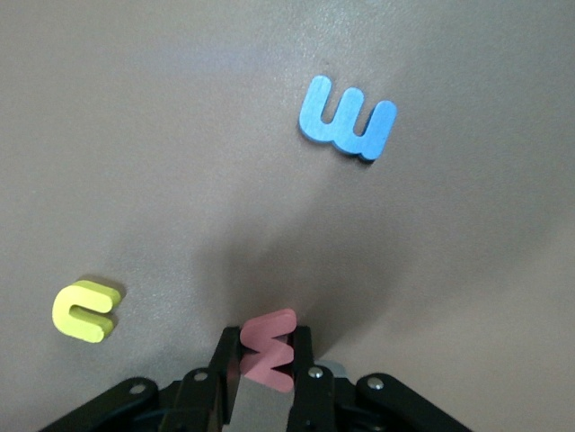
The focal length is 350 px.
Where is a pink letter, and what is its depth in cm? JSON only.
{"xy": [269, 350], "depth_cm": 15.0}
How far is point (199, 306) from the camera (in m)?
0.157
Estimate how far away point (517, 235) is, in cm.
15.1
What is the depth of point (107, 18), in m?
0.141
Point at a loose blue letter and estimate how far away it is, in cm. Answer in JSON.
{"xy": [346, 118], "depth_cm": 13.9}
